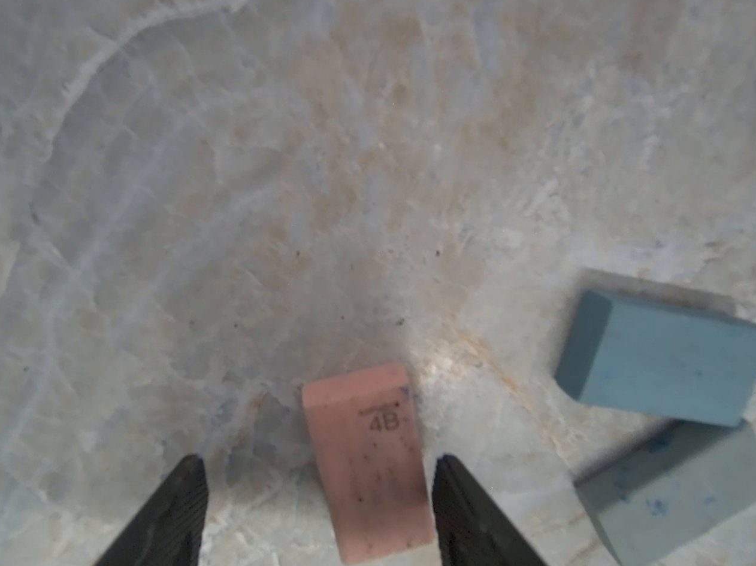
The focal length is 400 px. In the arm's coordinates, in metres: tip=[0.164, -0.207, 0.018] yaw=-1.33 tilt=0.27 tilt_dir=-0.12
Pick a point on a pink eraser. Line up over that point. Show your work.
Pink eraser: at (359, 407)
Where the gripper would land: (322, 470)
Gap right in the image ≈ 0.008 m
Gap up in the image ≈ 0.017 m
Image right, in the arm's axes = (cos(yaw), sin(yaw)) = (cos(-1.33), sin(-1.33)) = (0.238, -0.971)
Image up, in the arm's axes = (-sin(yaw), cos(yaw)) = (0.971, 0.238)
Move = gap right × image right + gap up × image up = 0.008 × (0.238, -0.971) + 0.017 × (0.971, 0.238) = (0.018, -0.004) m
Target = tip + move = (0.164, -0.207) + (0.018, -0.004) = (0.182, -0.211) m
Distance to move = √(0.018² + (-0.004)²) = 0.018 m
Lined up before moving (within 0.02 m)? 0.018 < 0.02, so yes
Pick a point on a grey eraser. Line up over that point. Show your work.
Grey eraser: at (663, 495)
Where the gripper would land: (322, 470)
Gap right in the image ≈ 0.087 m
Gap up in the image ≈ -0.012 m
Image right, in the arm's axes = (cos(yaw), sin(yaw)) = (cos(-1.33), sin(-1.33)) = (0.238, -0.971)
Image up, in the arm's axes = (-sin(yaw), cos(yaw)) = (0.971, 0.238)
Move = gap right × image right + gap up × image up = 0.087 × (0.238, -0.971) + (-0.012) × (0.971, 0.238) = (0.009, -0.087) m
Target = tip + move = (0.164, -0.207) + (0.009, -0.087) = (0.173, -0.294) m
Distance to move = √(0.009² + (-0.087)²) = 0.087 m
Lined up before moving (within 0.02 m)? 0.087 ≥ 0.02, so no
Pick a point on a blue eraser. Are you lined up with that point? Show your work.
Blue eraser: at (651, 358)
Where the gripper would land: (322, 470)
Gap right in the image ≈ 0.076 m
Gap up in the image ≈ 0.025 m
Image right, in the arm's axes = (cos(yaw), sin(yaw)) = (cos(-1.33), sin(-1.33)) = (0.238, -0.971)
Image up, in the arm's axes = (-sin(yaw), cos(yaw)) = (0.971, 0.238)
Move = gap right × image right + gap up × image up = 0.076 × (0.238, -0.971) + 0.025 × (0.971, 0.238) = (0.042, -0.068) m
Target = tip + move = (0.164, -0.207) + (0.042, -0.068) = (0.206, -0.275) m
Distance to move = √(0.042² + (-0.068)²) = 0.080 m
Lined up (within 0.02 m)? 0.080 ≥ 0.02, so no
